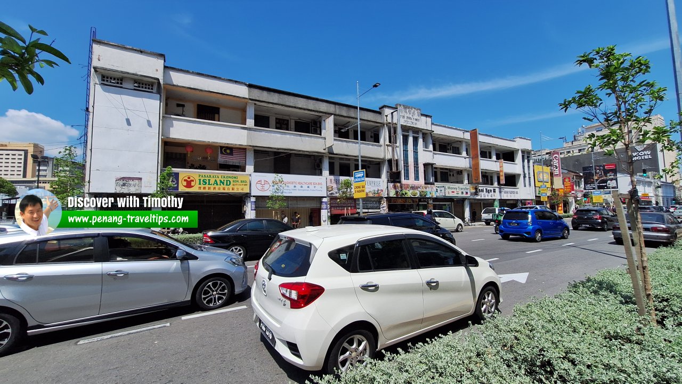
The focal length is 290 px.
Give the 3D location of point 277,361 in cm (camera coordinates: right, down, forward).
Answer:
(-79, 211, 362)

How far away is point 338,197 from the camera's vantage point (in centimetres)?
2277

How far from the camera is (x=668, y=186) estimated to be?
71.6 meters

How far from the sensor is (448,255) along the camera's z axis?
430 cm

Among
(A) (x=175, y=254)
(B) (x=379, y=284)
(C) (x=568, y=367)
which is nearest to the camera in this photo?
(C) (x=568, y=367)

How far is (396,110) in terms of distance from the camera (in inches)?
1040

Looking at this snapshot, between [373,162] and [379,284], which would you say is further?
[373,162]

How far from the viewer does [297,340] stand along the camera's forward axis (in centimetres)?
289

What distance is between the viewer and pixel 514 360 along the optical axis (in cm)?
249

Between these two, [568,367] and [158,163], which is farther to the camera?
[158,163]

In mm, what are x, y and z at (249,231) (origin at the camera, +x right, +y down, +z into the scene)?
(-3444, 1487, 10930)

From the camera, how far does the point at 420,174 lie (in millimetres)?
27375

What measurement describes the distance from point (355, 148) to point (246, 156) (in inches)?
346

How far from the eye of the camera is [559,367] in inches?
90.6

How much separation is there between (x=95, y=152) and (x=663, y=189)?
343 feet

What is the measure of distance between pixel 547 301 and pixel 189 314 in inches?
224

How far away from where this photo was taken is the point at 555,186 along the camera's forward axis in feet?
136

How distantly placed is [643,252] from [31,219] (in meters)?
9.55

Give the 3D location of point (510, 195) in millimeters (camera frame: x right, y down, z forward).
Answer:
(21004, 430, 36219)

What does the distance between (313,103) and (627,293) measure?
2086 centimetres

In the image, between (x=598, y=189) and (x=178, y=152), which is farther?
(x=598, y=189)

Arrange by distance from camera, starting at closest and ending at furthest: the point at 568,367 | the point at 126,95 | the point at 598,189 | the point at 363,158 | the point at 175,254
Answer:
the point at 568,367
the point at 175,254
the point at 126,95
the point at 363,158
the point at 598,189

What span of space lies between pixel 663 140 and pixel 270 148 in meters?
18.7
